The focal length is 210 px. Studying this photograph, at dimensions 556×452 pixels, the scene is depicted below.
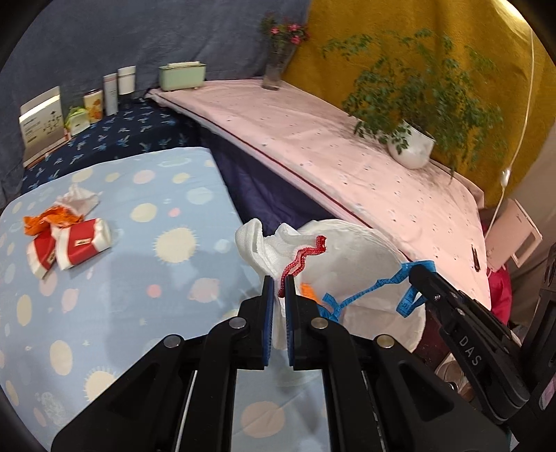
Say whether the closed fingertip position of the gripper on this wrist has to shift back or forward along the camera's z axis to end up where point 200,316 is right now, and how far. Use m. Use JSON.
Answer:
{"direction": "forward", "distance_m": 0.094}

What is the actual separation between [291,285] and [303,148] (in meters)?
0.433

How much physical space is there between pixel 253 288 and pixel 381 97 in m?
0.610

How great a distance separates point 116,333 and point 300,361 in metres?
0.244

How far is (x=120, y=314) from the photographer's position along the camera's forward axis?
193 mm

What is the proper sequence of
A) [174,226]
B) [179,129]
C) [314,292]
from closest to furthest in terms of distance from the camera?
[174,226] → [314,292] → [179,129]

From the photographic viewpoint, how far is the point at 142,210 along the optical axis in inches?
12.10

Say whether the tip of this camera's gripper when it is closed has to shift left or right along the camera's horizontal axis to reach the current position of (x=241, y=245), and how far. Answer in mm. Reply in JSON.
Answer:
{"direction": "left", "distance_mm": 25}

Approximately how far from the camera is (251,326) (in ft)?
0.252

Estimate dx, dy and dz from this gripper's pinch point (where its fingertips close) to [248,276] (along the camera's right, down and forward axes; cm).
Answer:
(-3.9, 3.2, 14.6)

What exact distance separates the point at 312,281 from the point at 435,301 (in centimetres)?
33.9

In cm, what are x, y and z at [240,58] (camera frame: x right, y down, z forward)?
(-20.7, -89.8, 87.5)

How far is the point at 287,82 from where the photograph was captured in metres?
1.045

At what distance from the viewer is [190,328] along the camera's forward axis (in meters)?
0.212

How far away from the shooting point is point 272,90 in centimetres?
93.3

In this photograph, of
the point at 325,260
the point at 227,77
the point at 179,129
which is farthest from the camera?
the point at 227,77

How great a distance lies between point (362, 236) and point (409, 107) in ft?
1.725

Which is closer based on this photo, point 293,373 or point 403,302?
point 403,302

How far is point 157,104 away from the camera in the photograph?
736mm

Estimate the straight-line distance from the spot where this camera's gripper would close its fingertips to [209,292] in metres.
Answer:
0.153

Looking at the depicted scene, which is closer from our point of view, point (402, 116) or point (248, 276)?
point (248, 276)

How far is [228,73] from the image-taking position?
91.8cm

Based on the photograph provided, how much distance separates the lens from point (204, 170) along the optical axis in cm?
41.1

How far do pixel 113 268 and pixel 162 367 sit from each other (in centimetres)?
26.4

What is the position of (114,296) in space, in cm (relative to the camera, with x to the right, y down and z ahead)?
(-21.2, 9.2, 20.4)

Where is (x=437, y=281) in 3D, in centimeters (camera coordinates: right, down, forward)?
(12.3, 4.3, 12.7)
